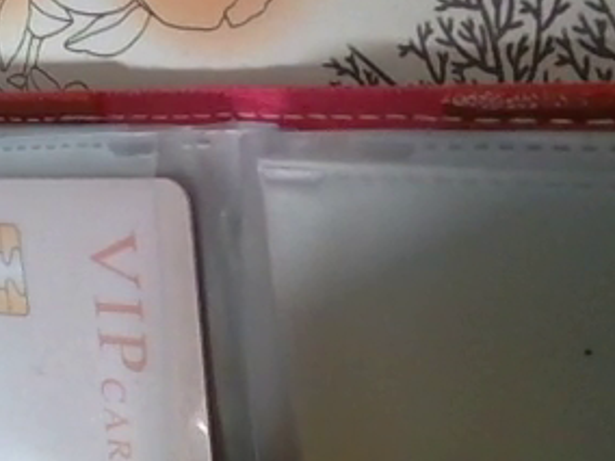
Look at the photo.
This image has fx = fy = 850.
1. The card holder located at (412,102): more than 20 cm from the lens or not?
nope
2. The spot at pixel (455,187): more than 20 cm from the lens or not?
nope
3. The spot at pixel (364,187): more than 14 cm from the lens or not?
nope
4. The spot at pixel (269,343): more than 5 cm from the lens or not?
yep
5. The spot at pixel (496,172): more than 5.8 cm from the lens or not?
yep
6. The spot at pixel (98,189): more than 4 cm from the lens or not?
yep
